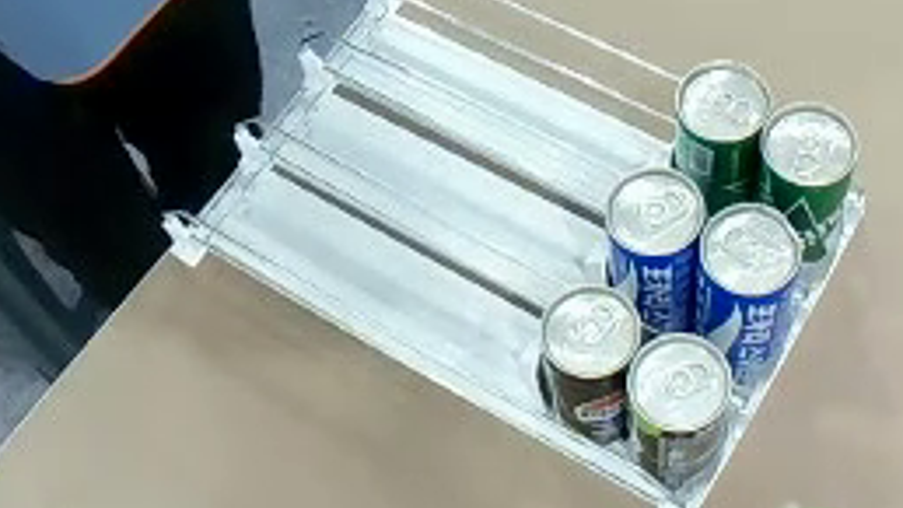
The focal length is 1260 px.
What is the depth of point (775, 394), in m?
0.722
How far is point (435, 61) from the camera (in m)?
0.873
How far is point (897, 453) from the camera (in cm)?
69.1
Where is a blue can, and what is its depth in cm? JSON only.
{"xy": [747, 268], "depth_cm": 61.5}
